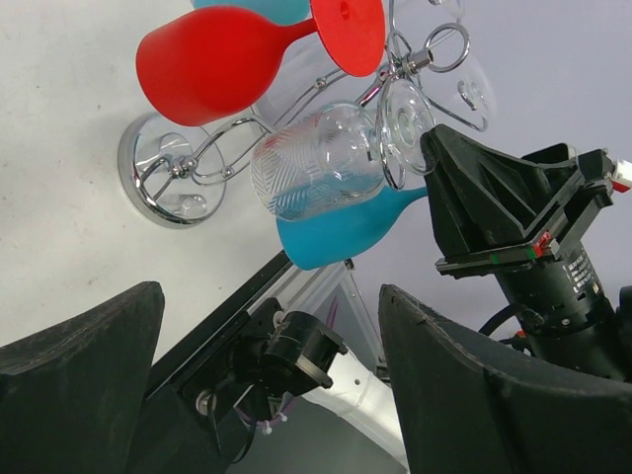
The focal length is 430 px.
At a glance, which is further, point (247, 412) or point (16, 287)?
point (247, 412)

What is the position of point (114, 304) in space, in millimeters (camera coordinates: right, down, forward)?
(-54, 18, 111)

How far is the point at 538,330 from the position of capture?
0.987 ft

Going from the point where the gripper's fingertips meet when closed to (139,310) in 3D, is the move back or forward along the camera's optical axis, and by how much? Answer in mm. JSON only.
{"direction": "back", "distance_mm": 27}

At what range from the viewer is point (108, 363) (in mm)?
100

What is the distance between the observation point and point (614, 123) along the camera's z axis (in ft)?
1.784

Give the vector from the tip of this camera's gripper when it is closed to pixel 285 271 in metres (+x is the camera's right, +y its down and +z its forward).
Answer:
(-0.032, 0.035, 0.523)

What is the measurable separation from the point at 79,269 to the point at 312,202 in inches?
11.08

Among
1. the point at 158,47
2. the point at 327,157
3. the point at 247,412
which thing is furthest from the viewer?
the point at 247,412

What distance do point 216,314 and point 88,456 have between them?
0.469 m

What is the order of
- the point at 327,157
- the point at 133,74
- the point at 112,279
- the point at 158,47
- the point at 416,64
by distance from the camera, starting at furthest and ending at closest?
the point at 133,74
the point at 112,279
the point at 416,64
the point at 158,47
the point at 327,157

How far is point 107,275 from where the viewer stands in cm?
44.4

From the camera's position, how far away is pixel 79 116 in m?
0.447

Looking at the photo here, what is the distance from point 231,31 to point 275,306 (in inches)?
16.95

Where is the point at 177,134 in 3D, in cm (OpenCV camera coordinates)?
(-17.3, -12.7, 52.0)

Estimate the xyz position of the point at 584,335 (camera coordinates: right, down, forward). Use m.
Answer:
(0.173, 0.064, 0.287)

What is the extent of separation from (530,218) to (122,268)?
1.302ft

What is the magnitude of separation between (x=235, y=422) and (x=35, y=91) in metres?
0.447

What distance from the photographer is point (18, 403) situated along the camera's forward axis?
0.216 feet

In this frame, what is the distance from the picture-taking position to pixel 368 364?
80.8cm

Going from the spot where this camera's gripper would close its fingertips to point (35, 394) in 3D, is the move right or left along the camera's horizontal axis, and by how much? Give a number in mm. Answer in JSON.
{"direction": "left", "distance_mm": 33}

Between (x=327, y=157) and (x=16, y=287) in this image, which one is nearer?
(x=327, y=157)

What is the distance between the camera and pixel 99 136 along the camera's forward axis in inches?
18.16

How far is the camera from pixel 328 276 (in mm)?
754

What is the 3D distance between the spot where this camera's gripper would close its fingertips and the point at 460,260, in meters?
0.175

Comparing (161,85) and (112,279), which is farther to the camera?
(112,279)

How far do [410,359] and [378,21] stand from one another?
0.759 feet
